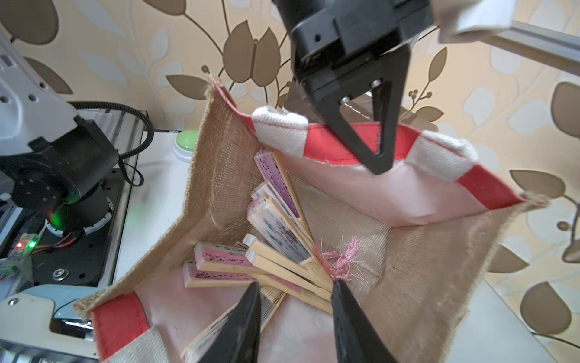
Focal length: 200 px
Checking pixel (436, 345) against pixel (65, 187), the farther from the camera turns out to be pixel (65, 187).
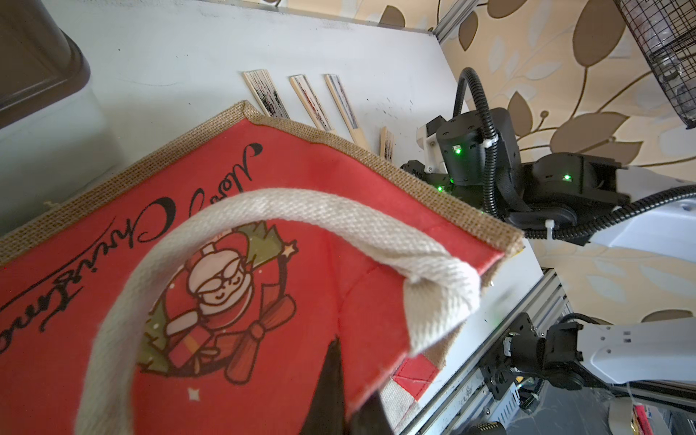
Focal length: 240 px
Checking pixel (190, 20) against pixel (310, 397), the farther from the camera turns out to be pixel (190, 20).
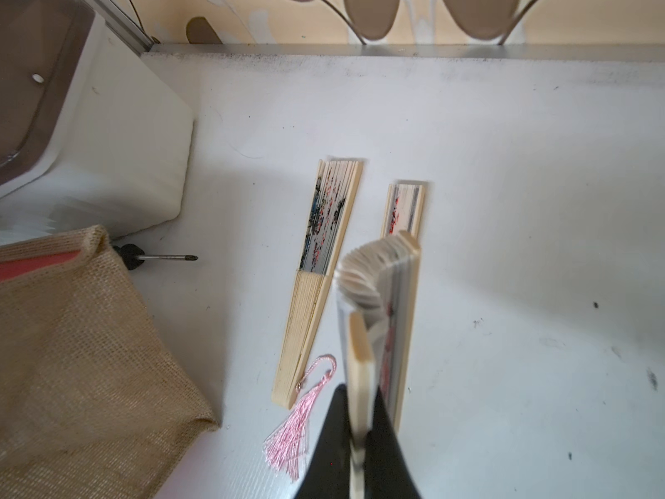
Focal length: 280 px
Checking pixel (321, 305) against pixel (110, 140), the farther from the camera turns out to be pixel (110, 140).
